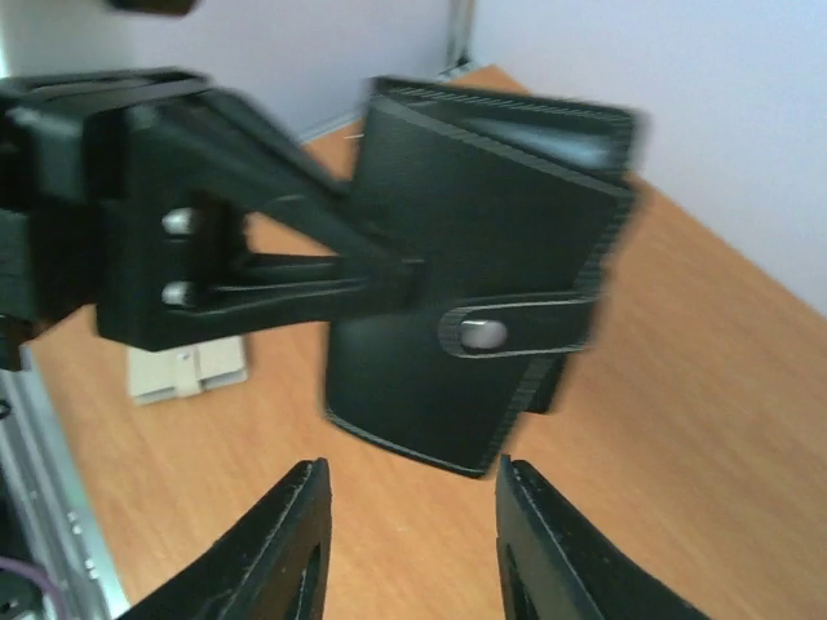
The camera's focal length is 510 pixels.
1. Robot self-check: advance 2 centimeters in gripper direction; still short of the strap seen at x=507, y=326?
yes
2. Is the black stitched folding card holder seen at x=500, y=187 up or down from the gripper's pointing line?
up
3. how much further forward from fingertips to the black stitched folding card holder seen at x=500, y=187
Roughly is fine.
~6 centimeters
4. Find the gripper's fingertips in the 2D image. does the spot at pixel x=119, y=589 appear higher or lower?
lower
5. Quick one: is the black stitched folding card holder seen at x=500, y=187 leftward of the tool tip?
no
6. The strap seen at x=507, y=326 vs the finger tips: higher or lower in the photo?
higher
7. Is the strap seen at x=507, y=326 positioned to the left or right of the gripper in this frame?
right
